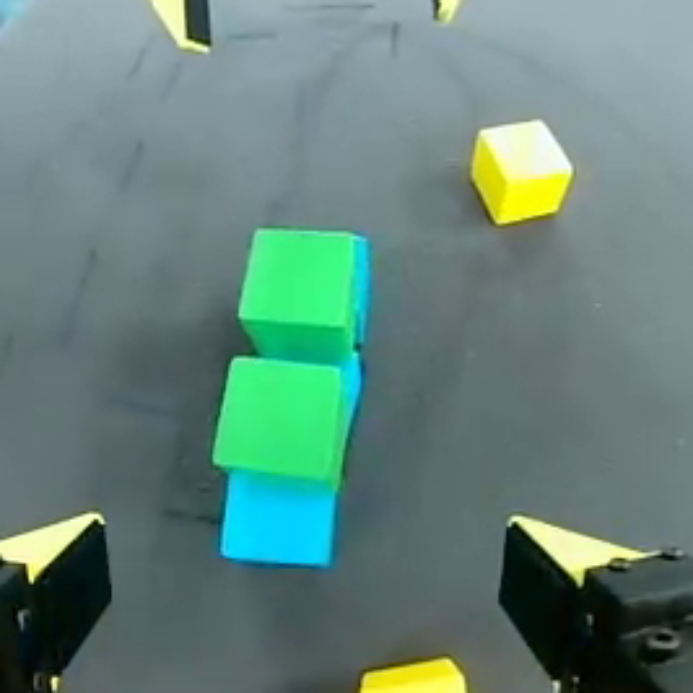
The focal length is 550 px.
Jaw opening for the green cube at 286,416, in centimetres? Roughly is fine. 3 cm
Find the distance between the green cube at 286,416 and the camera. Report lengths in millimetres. 137 mm
